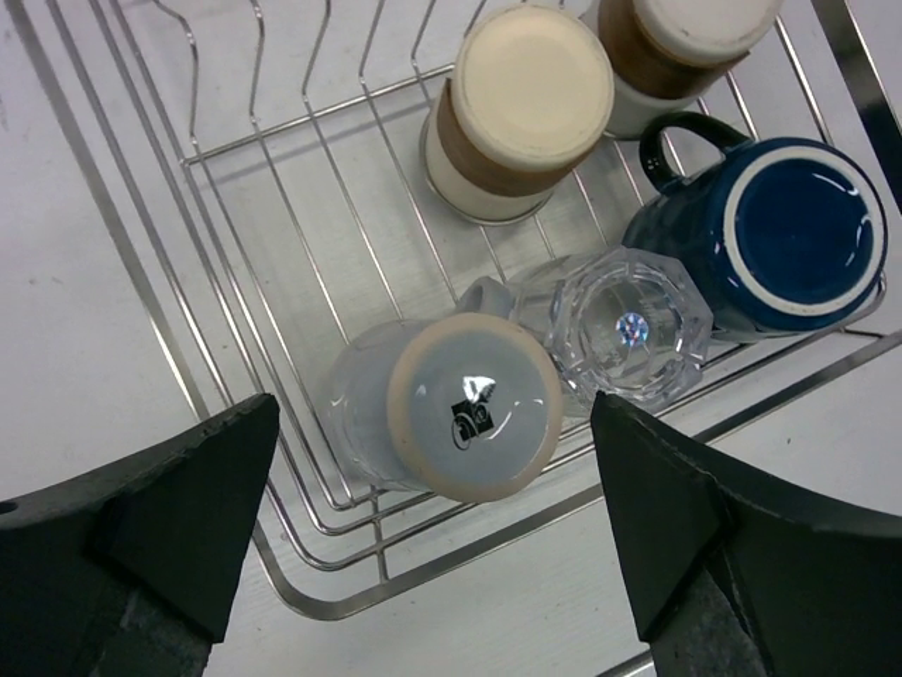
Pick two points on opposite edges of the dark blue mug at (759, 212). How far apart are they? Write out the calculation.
Actual size: about 8.7 cm
Edge pixels: (729, 341), (776, 139)
Apparent size = sqrt((776 - 729)^2 + (341 - 139)^2) = 207 px
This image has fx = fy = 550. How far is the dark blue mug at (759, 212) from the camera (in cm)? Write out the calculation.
Depth = focal length * actual size / apparent size = 550 * 8.7 / 207 = 23.1 cm
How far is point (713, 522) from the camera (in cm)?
8.2
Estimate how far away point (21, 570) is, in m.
0.062
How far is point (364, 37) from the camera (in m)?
0.310
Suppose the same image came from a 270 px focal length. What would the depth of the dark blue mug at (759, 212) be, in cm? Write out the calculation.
Depth = focal length * actual size / apparent size = 270 * 8.7 / 207 = 11.3 cm
